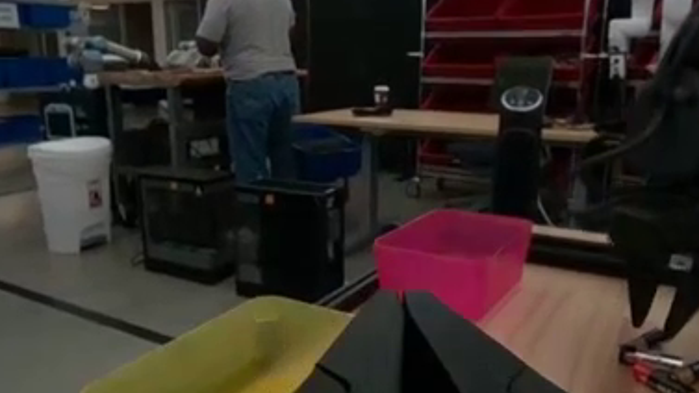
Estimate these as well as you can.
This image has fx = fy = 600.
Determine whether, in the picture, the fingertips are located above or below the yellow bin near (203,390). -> above
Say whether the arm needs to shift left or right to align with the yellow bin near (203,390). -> left
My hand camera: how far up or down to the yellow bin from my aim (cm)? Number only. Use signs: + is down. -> 21.1
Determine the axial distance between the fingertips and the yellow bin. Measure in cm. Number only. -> 26.4
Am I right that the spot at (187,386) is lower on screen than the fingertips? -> yes
